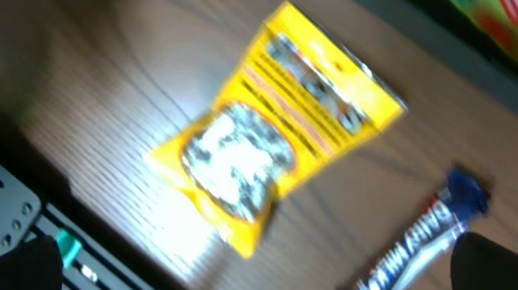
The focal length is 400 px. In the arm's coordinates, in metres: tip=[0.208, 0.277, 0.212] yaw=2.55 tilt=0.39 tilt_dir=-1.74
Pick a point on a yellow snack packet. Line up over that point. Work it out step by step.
Yellow snack packet: pixel (272, 127)
Going straight down, the gripper lands at: (297, 149)
Offset right in the picture ≈ -0.018 m
Offset up in the picture ≈ 0.014 m
Picture right, in the arm's axes = (cos(yaw), sin(yaw)) = (cos(2.55), sin(2.55)) = (-0.830, 0.558)
Picture up, in the arm's axes = (-sin(yaw), cos(yaw)) = (-0.558, -0.830)
Move = offset right · picture right + offset up · picture up = -0.018 · (-0.830, 0.558) + 0.014 · (-0.558, -0.830) = (0.007, -0.022) m
New position = tip + move = (0.208, 0.277) + (0.007, -0.022) = (0.215, 0.255) m
Length of the move = √(0.007² + (-0.022)²) = 0.023 m
Already lined up (within 0.02 m)? 0.023 ≥ 0.02, so no
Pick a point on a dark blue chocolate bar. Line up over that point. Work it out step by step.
Dark blue chocolate bar: pixel (409, 254)
Going straight down, the gripper lands at: (297, 149)
Offset right in the picture ≈ 0.080 m
Offset up in the picture ≈ -0.075 m
Picture right, in the arm's axes = (cos(yaw), sin(yaw)) = (cos(2.55), sin(2.55)) = (-0.830, 0.558)
Picture up, in the arm's axes = (-sin(yaw), cos(yaw)) = (-0.558, -0.830)
Move = offset right · picture right + offset up · picture up = 0.080 · (-0.830, 0.558) + (-0.075) · (-0.558, -0.830) = (-0.025, 0.107) m
New position = tip + move = (0.208, 0.277) + (-0.025, 0.107) = (0.183, 0.384) m
Length of the move = √((-0.025)² + 0.107²) = 0.110 m
Already lined up (within 0.02 m)? 0.110 ≥ 0.02, so no
